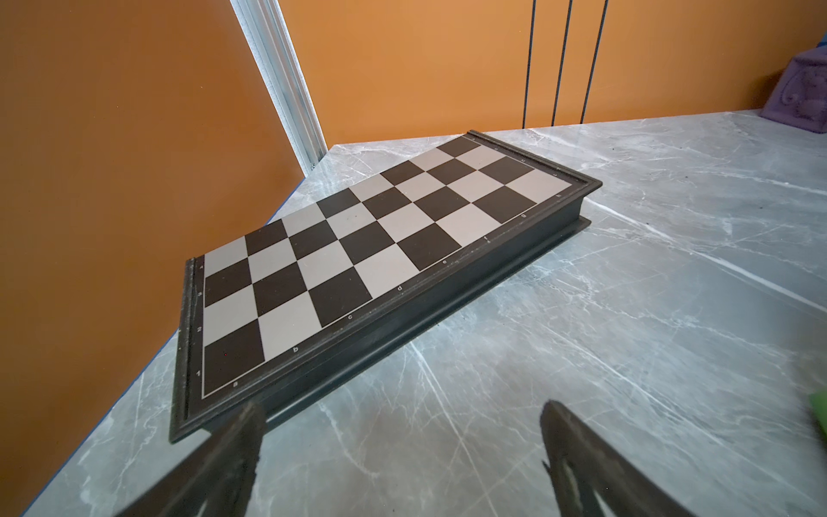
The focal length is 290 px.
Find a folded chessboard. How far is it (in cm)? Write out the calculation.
Pixel: (358, 251)
Endpoints: (176, 368), (583, 174)
Size in the image = √((583 - 176)² + (368 - 174)²) = 451 px
Physical size ≈ 31.6 cm
Distance from the camera = focal length · physical size / size in the image = 290 · 31.6 / 451 = 20.3 cm
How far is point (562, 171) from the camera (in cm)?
24.4
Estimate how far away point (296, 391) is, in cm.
17.6
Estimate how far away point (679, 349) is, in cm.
16.7
